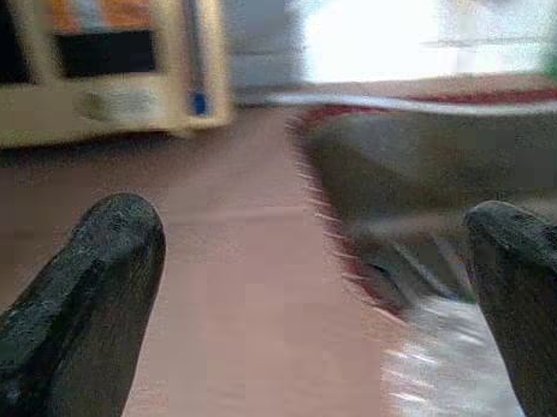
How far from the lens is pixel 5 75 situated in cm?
33.0

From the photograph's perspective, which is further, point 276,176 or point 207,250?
point 276,176

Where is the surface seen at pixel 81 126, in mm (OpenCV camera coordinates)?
(-145, -60, 358)

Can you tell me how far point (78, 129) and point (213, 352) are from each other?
0.735 ft

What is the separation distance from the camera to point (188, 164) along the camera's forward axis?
0.369 m

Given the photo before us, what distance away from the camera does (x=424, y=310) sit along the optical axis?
180 mm

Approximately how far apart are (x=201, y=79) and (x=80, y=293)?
314 mm

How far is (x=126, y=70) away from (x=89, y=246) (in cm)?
29.6

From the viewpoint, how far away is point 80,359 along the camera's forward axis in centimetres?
6.4

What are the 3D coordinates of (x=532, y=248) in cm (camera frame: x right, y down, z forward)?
(4.3, 0.7, 8.1)

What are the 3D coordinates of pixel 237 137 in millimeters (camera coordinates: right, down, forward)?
(-34, -60, 411)

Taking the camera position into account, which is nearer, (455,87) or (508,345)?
(508,345)

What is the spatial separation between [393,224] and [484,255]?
454 mm

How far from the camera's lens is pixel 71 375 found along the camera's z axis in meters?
0.062

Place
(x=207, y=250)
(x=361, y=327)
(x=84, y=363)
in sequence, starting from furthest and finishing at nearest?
(x=207, y=250) > (x=361, y=327) > (x=84, y=363)

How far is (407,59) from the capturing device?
0.547 meters

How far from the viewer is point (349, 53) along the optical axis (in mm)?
533

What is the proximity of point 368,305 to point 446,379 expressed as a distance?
8.0cm

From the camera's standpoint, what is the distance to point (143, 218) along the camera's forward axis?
93 mm

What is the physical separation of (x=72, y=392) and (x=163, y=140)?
14.03 inches

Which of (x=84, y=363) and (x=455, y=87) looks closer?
(x=84, y=363)

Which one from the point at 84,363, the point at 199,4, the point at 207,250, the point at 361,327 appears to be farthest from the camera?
the point at 199,4

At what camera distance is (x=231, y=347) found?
21.4cm
